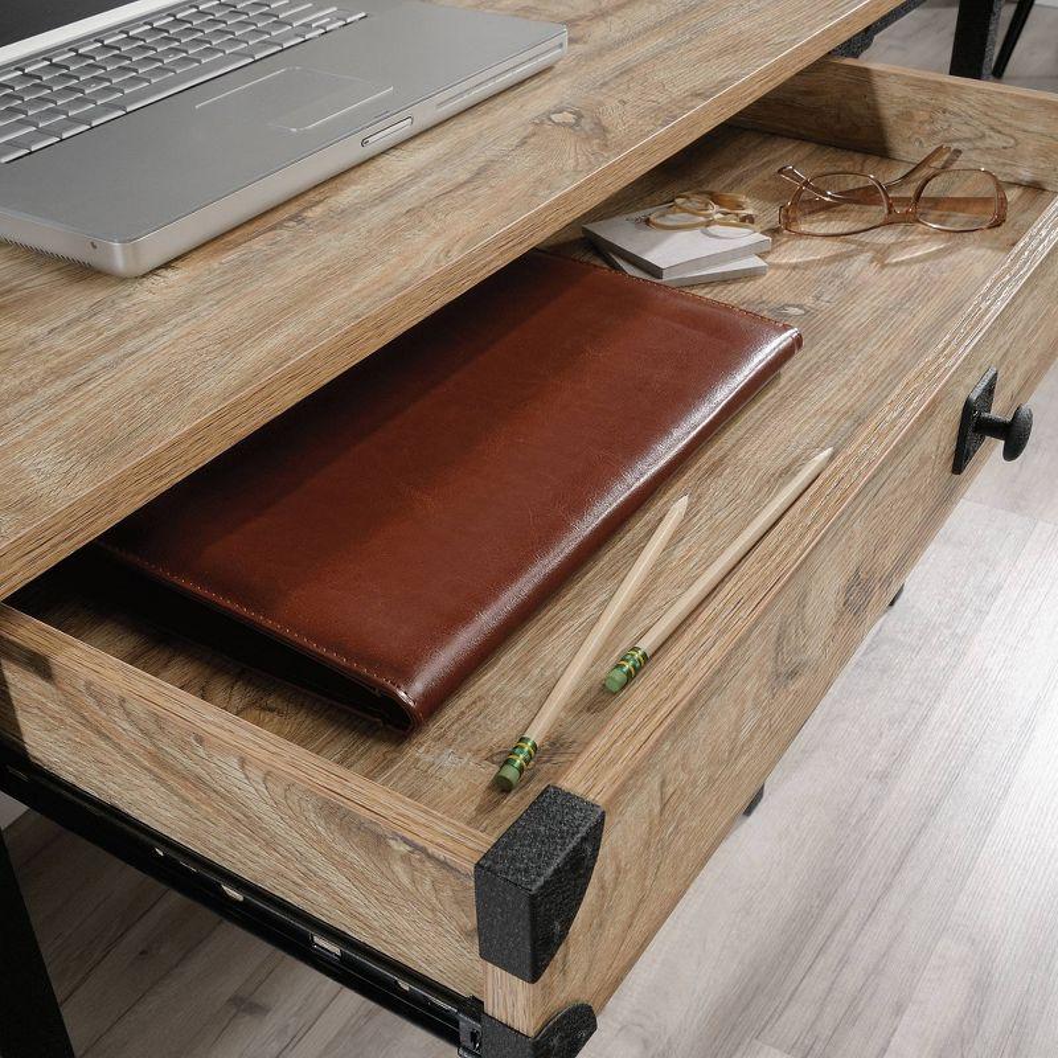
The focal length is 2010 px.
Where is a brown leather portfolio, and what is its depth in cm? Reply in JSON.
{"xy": [446, 480], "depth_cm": 98.2}
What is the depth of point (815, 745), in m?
1.455
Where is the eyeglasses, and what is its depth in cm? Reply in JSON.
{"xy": [885, 208], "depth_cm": 131.3}
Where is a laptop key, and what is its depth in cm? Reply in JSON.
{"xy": [184, 81], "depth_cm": 102.1}
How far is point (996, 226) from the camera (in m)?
1.271
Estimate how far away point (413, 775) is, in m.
0.871
